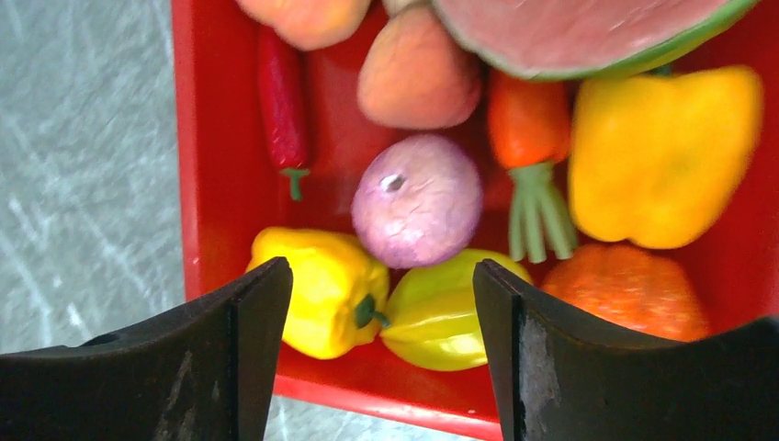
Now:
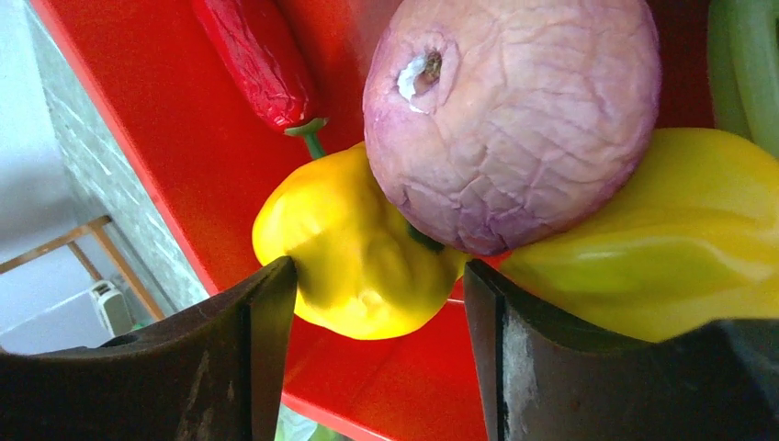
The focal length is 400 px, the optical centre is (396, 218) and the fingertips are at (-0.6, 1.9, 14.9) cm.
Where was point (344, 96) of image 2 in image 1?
[323, 162]
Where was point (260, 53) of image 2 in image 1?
[292, 121]
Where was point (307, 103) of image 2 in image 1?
[304, 158]
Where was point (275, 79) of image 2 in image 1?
[295, 138]
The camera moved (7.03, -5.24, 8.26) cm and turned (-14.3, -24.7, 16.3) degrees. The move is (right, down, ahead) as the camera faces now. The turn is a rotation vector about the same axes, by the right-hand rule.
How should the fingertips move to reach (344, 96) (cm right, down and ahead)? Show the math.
In image 1: (323, 162)
Lens distortion: small
Corrected for the turn = (323, 162) rotated by (14.3, 24.7, -16.3) degrees = (468, 53)
Parallax in x = 468 - 344 = 124 px
Pixels from centre = 468 - 396 = 72 px
Depth = (focal length · move right - pixels from centre · move ahead) / parallax = (400 · 7.03 - 72 · 8.26) / 124 = (2812 - 594.72) / 124 = 2217.28 / 124 = 17.9 cm
Right of the camera = (x - centre x) · depth / focal length = (344 - 396) · 17.9 / 400 = -2.3 cm
Down from the camera = (y - centre y) · depth / focal length = (96 - 218) · 17.9 / 400 = -5.5 cm
From the fingertips = (right, down, depth) - fingertips = (-2.3, -5.5, 17.9) - (-0.6, 1.9, 14.9) = (-1.7, -7.4, 3.0) cm
Is that point where the fingertips would close? no
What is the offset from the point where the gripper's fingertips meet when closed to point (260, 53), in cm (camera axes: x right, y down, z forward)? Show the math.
In image 1: (292, 121)
Lens distortion: small
Corrected for the turn = (292, 121) rotated by (14.3, 24.7, -16.3) degrees = (425, 23)
Parallax in x = 425 - 260 = 165 px
Pixels from centre = 425 - 396 = 29 px
Depth = (focal length · move right - pixels from centre · move ahead) / parallax = (400 · 7.03 - 29 · 8.26) / 165 = (2812 - 239.54) / 165 = 2572.46 / 165 = 15.6 cm
Right of the camera = (x - centre x) · depth / focal length = (260 - 396) · 15.6 / 400 = -5.3 cm
Down from the camera = (y - centre y) · depth / focal length = (53 - 218) · 15.6 / 400 = -6.4 cm
From the fingertips = (right, down, depth) - fingertips = (-5.3, -6.4, 15.6) - (-0.6, 1.9, 14.9) = (-4.7, -8.3, 0.7) cm
Is that point where the fingertips would close? no
